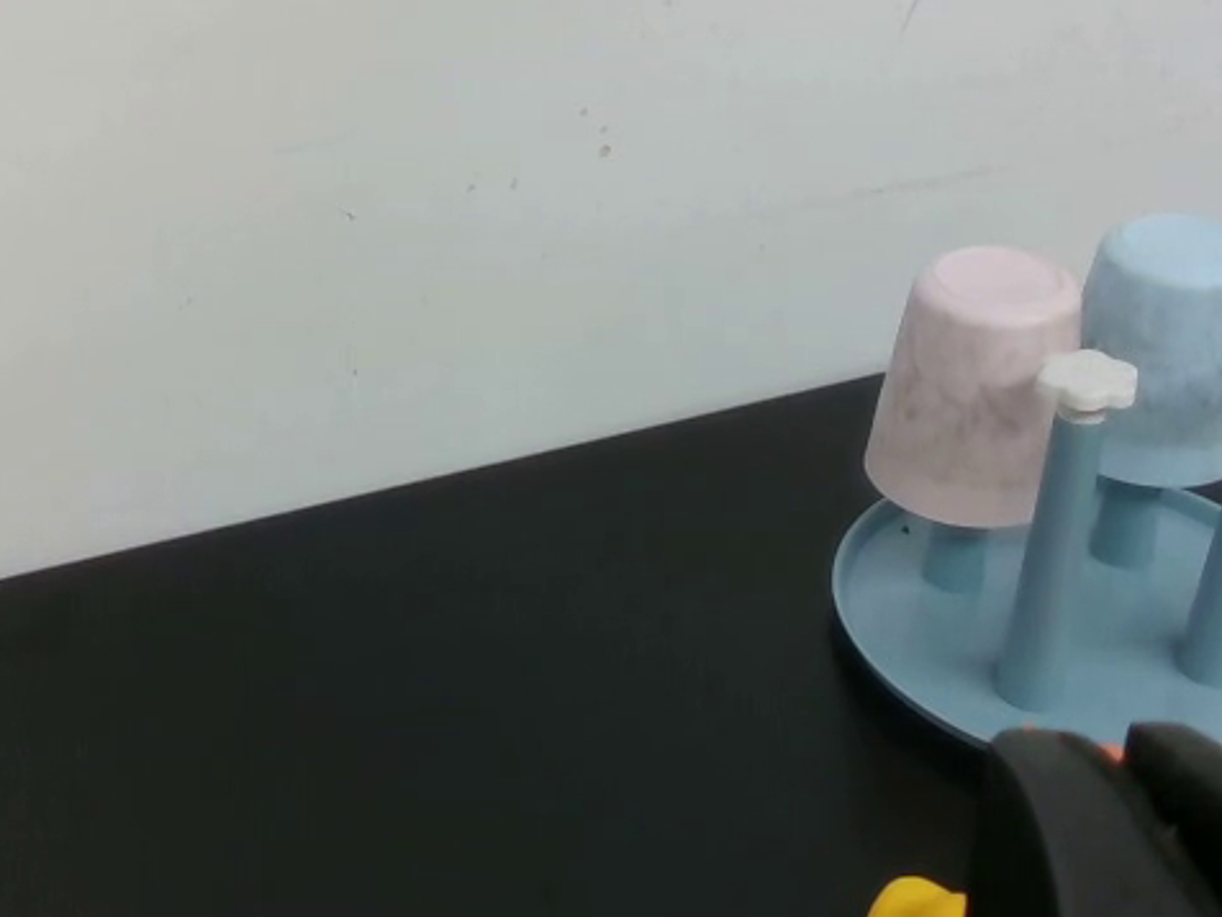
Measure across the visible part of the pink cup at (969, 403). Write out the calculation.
Physical size ≈ 10.6 cm
Edges: (936, 523), (1013, 251)
Size in the image = √((1013 - 936)² + (523 - 251)²) = 283 px
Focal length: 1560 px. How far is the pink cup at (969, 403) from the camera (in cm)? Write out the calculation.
Depth = focal length × physical size / size in the image = 1560 × 10.6 / 283 = 58.4 cm
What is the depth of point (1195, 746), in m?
0.110
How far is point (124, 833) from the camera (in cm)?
54.0
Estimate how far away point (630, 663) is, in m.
0.610
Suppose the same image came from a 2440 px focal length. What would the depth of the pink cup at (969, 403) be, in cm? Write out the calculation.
Depth = focal length × physical size / size in the image = 2440 × 10.6 / 283 = 91.4 cm
